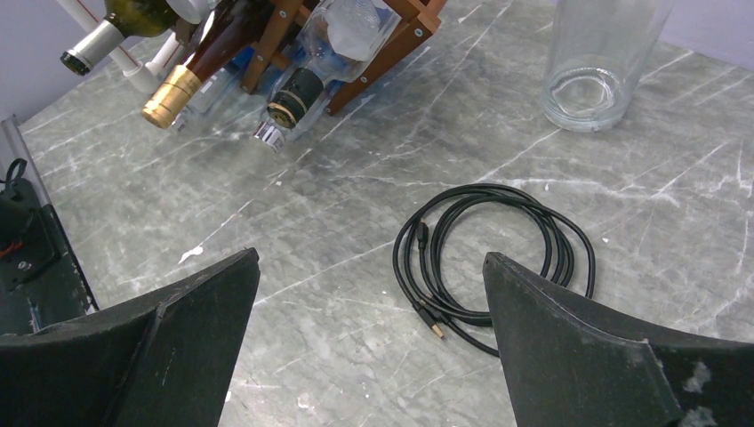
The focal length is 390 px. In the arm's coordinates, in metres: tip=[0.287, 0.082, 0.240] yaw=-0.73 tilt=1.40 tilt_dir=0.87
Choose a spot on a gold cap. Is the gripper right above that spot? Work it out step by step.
Gold cap: pixel (181, 84)
Going straight down, the gripper lands at: (433, 361)
Error right in the picture ≈ -0.225 m
Error up in the picture ≈ 0.251 m
Picture right, in the arm's axes = (cos(yaw), sin(yaw)) = (cos(-0.73), sin(-0.73)) = (0.745, -0.667)
Picture up, in the arm's axes = (-sin(yaw), cos(yaw)) = (0.667, 0.745)
Move = error right × picture right + error up × picture up = -0.225 × (0.745, -0.667) + 0.251 × (0.667, 0.745) = (0.000, 0.337) m
Target = tip + move = (0.287, 0.082) + (0.000, 0.337) = (0.287, 0.419) m
Length of the move = √(0.000² + 0.337²) = 0.337 m
Lined up (within 0.02 m)? 0.337 ≥ 0.02, so no
